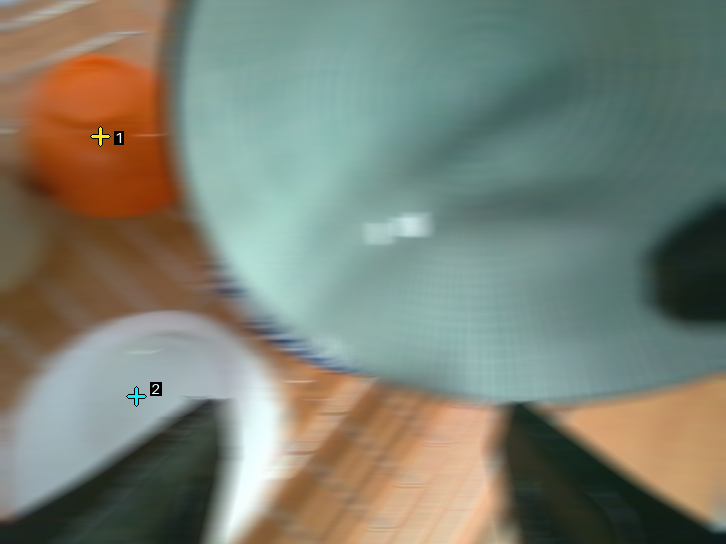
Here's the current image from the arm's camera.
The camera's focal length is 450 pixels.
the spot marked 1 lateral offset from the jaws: left 6.3 in
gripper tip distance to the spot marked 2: 4.4 in
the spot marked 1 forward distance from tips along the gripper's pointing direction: 7.8 in
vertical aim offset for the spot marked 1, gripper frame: up 1.1 in
